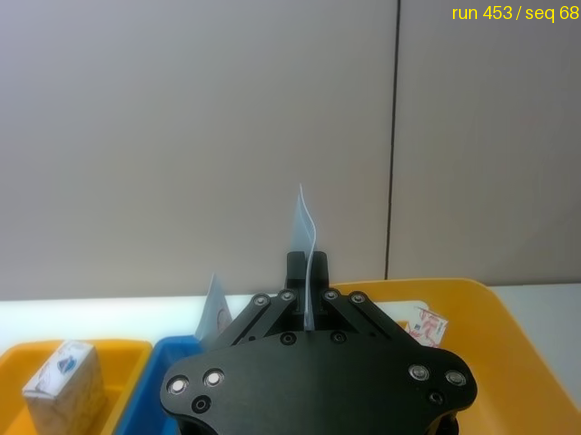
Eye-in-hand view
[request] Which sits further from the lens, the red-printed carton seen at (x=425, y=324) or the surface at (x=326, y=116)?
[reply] the surface at (x=326, y=116)
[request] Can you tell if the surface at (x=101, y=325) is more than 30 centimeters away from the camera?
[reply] yes
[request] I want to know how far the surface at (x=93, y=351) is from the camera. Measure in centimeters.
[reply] 36.7 centimeters
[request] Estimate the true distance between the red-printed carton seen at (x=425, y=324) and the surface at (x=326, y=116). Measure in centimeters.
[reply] 26.1 centimeters
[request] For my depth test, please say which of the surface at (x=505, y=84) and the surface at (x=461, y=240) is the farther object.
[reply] the surface at (x=461, y=240)
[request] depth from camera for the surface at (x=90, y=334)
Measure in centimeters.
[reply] 53.0 centimeters
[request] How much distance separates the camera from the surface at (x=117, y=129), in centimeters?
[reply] 44.6 centimeters
